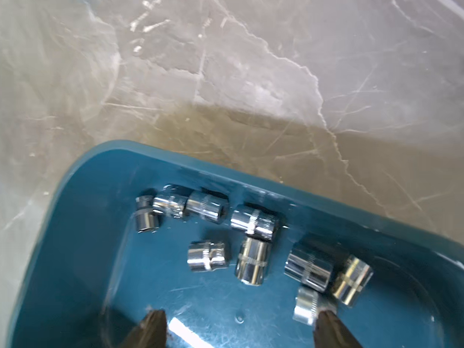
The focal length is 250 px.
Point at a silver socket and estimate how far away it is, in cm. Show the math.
Position in the image: (351, 281)
Opposite edges: (338, 300), (363, 262)
Apparent size = √((363 − 338)² + (300 − 262)²) = 45 px
True size ≈ 2.4 cm
Distance from the camera = focal length × true size / apparent size = 250 × 2.4 / 45 = 13.3 cm
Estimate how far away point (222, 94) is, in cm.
20.8
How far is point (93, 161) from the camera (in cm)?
15.3
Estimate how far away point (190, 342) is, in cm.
18.0
